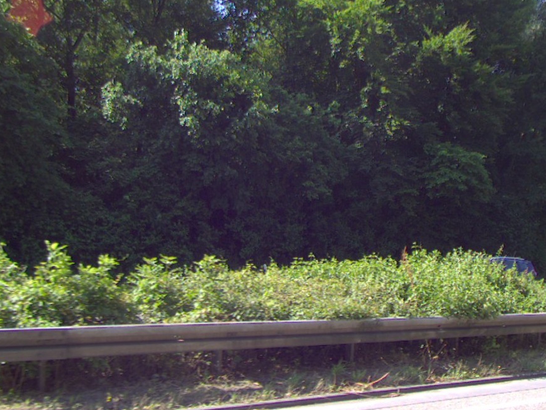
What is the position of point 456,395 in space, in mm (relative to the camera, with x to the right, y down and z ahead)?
(2088, 2090, 6980)

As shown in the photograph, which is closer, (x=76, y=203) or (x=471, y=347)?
(x=471, y=347)

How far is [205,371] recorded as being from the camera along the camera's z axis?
7.04 meters

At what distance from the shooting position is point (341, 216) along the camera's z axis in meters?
30.1

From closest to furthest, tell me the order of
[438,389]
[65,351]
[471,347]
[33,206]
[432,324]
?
[65,351]
[438,389]
[432,324]
[471,347]
[33,206]

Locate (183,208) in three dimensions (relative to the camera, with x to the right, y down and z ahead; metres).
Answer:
(-3.62, 0.17, 25.09)

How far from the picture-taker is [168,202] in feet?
81.6

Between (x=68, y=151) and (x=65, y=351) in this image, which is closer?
(x=65, y=351)

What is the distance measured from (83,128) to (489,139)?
75.3ft

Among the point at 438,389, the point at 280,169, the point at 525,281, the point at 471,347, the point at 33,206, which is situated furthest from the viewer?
the point at 280,169

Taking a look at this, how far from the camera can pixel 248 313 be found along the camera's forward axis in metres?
7.38

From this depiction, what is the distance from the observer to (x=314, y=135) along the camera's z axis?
28053 mm

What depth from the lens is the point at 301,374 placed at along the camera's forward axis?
7152mm

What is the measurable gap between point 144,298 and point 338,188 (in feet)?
73.6

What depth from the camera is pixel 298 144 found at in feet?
87.1

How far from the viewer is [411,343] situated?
959 cm

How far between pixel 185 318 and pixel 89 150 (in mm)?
20198

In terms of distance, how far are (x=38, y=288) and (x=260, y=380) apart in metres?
2.62

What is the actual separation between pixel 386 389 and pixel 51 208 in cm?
1808

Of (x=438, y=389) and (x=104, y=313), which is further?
(x=438, y=389)

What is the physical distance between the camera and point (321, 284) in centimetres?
878

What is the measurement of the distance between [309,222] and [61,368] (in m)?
23.4

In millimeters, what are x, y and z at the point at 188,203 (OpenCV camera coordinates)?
(-3407, -57, 24903)
